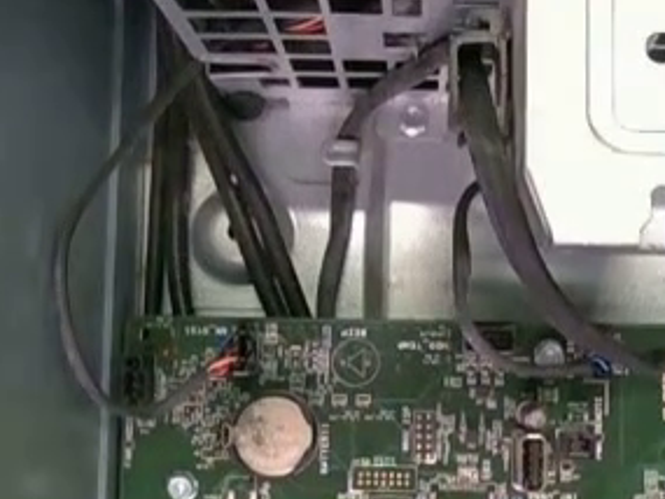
(1) To slide the metal bracket horizontally in the image until it touches the coin cell battery near <274, 432>, which way does the metal bracket move, left or right?
Solution: left
(2) If the camera photo were rotated 180 degrees, which side of the coin cell battery near <274, 432> would the metal bracket appear on: left or right?
Solution: left
